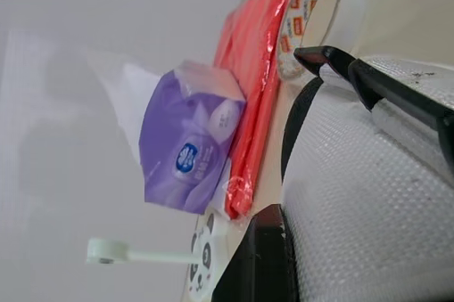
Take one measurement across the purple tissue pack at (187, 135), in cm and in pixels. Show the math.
True size ≈ 7.8 cm
Opposite edges: (144, 121), (228, 150)
Size in the image = √((228 − 144)² + (150 − 121)²) = 89 px
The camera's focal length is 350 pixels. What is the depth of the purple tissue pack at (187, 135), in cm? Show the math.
Distance from the camera = focal length × true size ÷ size in the image = 350 × 7.8 ÷ 89 = 30.7 cm
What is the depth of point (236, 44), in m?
0.374
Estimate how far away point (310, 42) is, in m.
0.252
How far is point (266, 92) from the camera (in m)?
0.287
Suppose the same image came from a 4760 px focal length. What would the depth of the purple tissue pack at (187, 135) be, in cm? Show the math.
Distance from the camera = focal length × true size ÷ size in the image = 4760 × 7.8 ÷ 89 = 417.2 cm
